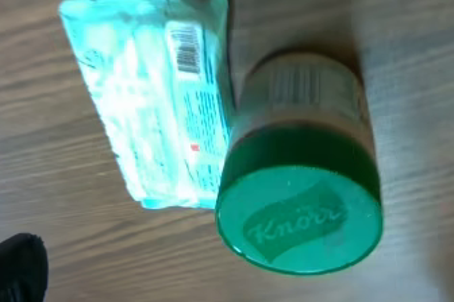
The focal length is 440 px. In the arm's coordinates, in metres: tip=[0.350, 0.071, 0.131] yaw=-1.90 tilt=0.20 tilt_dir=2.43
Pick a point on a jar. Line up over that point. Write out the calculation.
Jar: pixel (299, 200)
Spot straight below the gripper: (285, 3)
Offset right in the image ≈ 0.009 m
Offset up in the image ≈ -0.040 m
Image right, in the arm's axes = (cos(yaw), sin(yaw)) = (cos(-1.90), sin(-1.90)) = (-0.323, -0.946)
Image up, in the arm's axes = (-sin(yaw), cos(yaw)) = (0.946, -0.323)
Move = offset right * image right + offset up * image up = 0.009 * (-0.323, -0.946) + (-0.040) * (0.946, -0.323) = (-0.041, 0.004) m
Goal = tip + move = (0.350, 0.071) + (-0.041, 0.004) = (0.309, 0.075) m
Length of the move = sqrt((-0.041)^2 + 0.004^2) = 0.041 m
Lined up already (within 0.02 m)? 0.041 >= 0.02, so no
